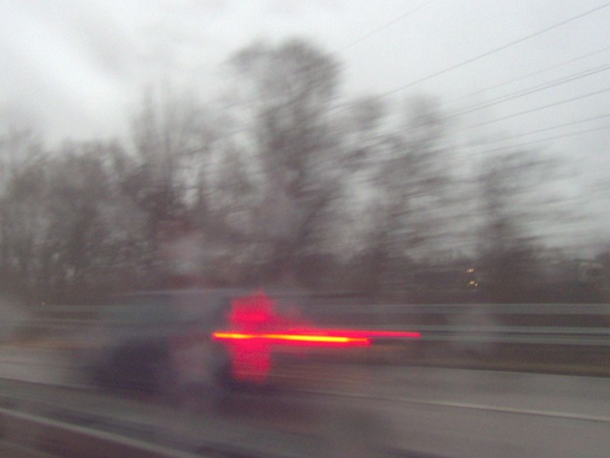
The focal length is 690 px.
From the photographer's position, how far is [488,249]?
718 inches

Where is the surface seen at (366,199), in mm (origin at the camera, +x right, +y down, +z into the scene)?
(1846, -856, 21829)

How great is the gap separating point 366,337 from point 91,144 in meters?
37.2

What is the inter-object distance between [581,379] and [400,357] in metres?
7.21

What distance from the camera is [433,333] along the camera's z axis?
680 centimetres

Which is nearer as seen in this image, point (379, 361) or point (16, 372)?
point (379, 361)

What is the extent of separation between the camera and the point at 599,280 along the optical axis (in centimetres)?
1575

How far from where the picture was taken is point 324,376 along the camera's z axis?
684 centimetres

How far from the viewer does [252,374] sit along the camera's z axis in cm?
737

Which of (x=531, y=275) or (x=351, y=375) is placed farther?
(x=531, y=275)

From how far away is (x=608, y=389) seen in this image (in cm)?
1231

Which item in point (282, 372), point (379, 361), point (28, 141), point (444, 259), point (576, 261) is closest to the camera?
point (379, 361)

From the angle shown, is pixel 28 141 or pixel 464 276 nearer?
pixel 464 276

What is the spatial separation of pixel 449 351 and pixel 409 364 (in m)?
0.81

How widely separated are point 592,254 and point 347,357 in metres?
12.9

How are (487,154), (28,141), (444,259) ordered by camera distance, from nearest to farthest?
(487,154) → (444,259) → (28,141)

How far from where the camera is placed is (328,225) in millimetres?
22109

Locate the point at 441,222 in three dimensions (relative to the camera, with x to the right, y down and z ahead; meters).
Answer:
(3.89, -0.15, 20.47)

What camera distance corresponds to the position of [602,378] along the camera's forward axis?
12.0 m

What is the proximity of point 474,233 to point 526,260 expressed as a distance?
2075mm

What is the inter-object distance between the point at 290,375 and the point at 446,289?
1127 cm

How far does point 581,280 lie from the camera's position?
676 inches

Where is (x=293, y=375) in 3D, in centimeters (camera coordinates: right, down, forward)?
(-12, 144, 692)
